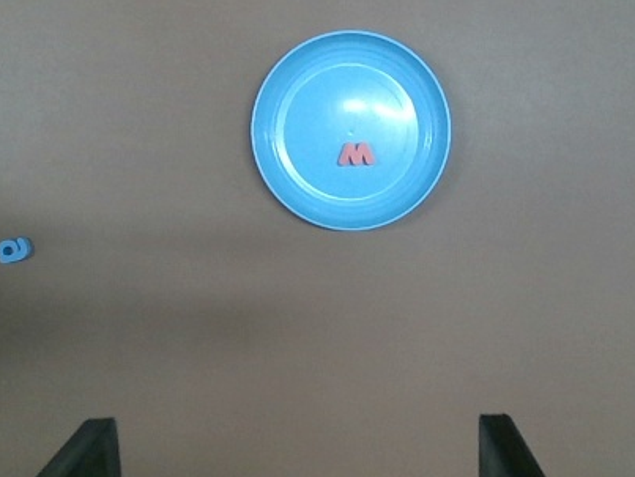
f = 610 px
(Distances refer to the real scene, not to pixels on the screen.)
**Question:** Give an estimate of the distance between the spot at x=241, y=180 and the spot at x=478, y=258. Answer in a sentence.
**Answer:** The distance from the spot at x=241, y=180 to the spot at x=478, y=258 is 26.0 centimetres.

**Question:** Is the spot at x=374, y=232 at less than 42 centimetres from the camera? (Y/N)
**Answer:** N.

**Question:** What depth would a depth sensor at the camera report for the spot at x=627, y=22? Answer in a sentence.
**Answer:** The distance between the lens and the spot at x=627, y=22 is 59.0 centimetres.

